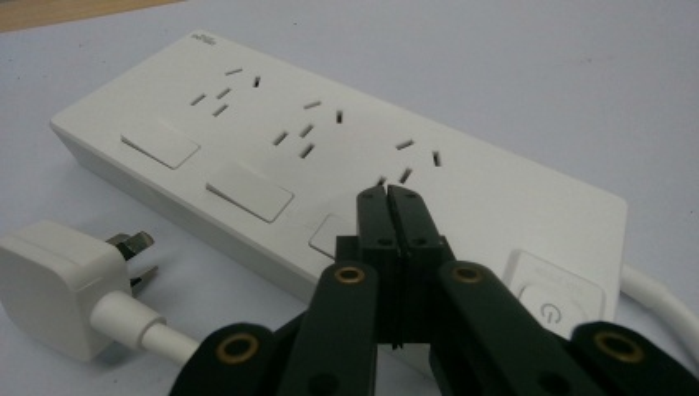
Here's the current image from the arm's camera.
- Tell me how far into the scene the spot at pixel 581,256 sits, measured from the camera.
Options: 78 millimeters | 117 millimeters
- 117 millimeters
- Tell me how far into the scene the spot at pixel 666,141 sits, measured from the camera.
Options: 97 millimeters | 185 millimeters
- 185 millimeters
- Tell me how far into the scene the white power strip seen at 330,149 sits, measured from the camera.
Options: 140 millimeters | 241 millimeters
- 140 millimeters
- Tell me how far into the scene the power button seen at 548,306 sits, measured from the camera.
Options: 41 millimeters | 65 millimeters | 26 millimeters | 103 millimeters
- 103 millimeters
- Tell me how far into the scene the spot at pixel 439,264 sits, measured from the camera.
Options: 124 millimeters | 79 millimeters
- 79 millimeters
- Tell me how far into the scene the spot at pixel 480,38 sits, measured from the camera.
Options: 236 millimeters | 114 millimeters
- 236 millimeters
